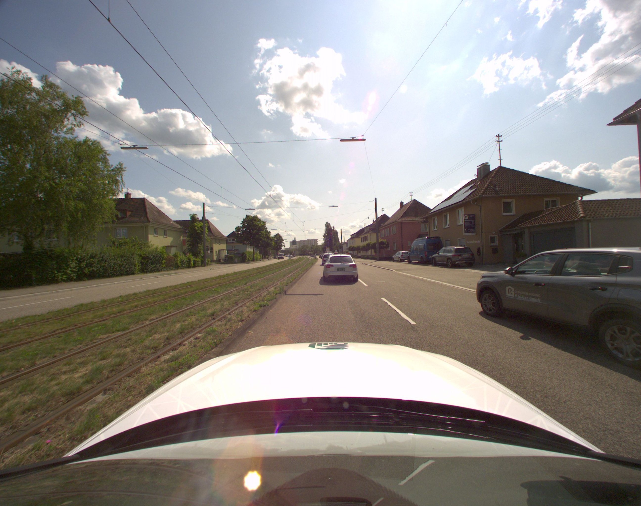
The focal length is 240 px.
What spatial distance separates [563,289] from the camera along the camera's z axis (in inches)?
157

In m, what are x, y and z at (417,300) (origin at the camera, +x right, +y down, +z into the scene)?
(2.88, 1.52, 7.50)

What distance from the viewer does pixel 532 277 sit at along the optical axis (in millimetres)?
4595

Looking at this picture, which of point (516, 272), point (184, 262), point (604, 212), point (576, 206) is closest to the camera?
point (516, 272)

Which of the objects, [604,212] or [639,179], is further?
[604,212]

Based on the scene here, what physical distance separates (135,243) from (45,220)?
7.74 m

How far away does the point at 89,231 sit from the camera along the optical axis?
20311mm

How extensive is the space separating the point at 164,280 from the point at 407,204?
41.7 metres

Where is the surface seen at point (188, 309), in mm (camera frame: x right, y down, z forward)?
(-3943, 1646, 6908)

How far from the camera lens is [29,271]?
16489 millimetres

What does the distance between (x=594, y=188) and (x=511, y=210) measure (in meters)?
6.20

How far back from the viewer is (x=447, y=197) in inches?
1130

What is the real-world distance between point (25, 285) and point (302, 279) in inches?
769

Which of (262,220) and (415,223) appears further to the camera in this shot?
(262,220)

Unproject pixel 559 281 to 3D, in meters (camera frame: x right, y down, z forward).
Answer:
(3.95, 0.50, 4.04)

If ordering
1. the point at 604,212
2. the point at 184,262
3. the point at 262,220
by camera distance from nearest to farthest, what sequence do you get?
1. the point at 604,212
2. the point at 184,262
3. the point at 262,220

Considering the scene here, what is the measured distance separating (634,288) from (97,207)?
93.5 ft

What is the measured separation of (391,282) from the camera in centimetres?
1197

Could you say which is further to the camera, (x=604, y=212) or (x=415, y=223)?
(x=415, y=223)

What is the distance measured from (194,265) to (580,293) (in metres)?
41.8

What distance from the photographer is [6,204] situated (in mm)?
17594

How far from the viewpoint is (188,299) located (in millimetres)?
8352

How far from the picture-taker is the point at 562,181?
20.2m
